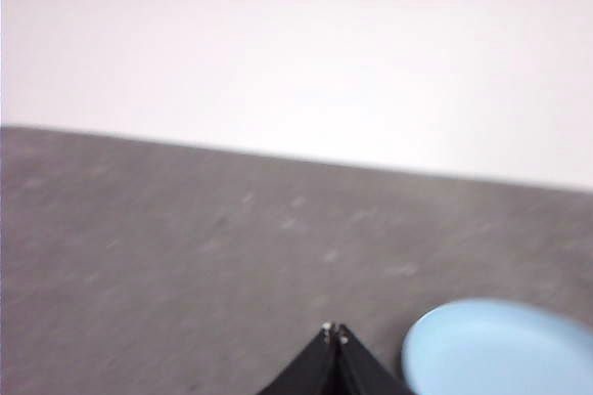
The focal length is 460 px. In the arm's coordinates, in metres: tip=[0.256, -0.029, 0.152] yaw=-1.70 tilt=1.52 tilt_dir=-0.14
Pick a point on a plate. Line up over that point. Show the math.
Plate: pixel (516, 374)
Spot straight below the gripper: below the image
Offset right in the image: about 0.166 m
Offset up in the image: about 0.177 m
Image right, in the arm's axes = (cos(yaw), sin(yaw)) = (cos(-1.70), sin(-1.70)) = (-0.129, -0.992)
Image up, in the arm's axes = (-sin(yaw), cos(yaw)) = (0.992, -0.129)
Move = offset right * image right + offset up * image up = 0.166 * (-0.129, -0.992) + 0.177 * (0.992, -0.129) = (0.154, -0.188) m
Goal = tip + move = (0.256, -0.029) + (0.154, -0.188) = (0.410, -0.217) m
Distance to move = sqrt(0.154^2 + (-0.188)^2) = 0.243 m
Lined up before moving (within 0.02 m)? 0.243 >= 0.02, so no
